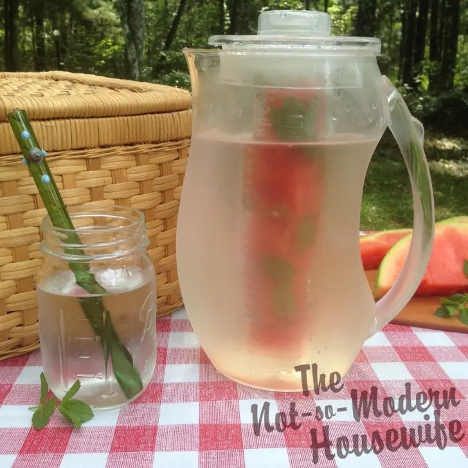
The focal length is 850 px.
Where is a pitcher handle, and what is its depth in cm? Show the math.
Location: (422, 209)
Edges: (391, 81), (393, 319)
Size in pixels = sqrt((393 - 391)**2 + (319 - 81)**2) = 238 px
Physical size ~ 16.3 cm
Distance = focal length * physical size / size in pixels = 850 * 16.3 / 238 = 58.2 cm
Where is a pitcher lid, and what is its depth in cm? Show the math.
Location: (298, 35)
Edges: (211, 36), (379, 40)
Size in pixels = sqrt((379 - 211)**2 + (40 - 36)**2) = 168 px
Physical size ~ 10.9 cm
Distance = focal length * physical size / size in pixels = 850 * 10.9 / 168 = 55.1 cm
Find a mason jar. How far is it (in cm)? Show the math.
Location: (98, 305)
Edges: (96, 205), (99, 407)
Size in pixels = sqrt((99 - 96)**2 + (407 - 205)**2) = 202 px
Physical size ~ 13.7 cm
Distance = focal length * physical size / size in pixels = 850 * 13.7 / 202 = 57.6 cm
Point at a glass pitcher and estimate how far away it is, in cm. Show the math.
Location: (290, 198)
Edges: (279, 389), (297, 11)
Size in pixels = sqrt((297 - 279)**2 + (389 - 11)**2) = 378 px
Physical size ~ 25.2 cm
Distance = focal length * physical size / size in pixels = 850 * 25.2 / 378 = 56.7 cm
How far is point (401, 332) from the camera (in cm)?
69.4
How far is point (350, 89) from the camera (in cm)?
55.2
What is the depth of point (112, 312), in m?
0.573
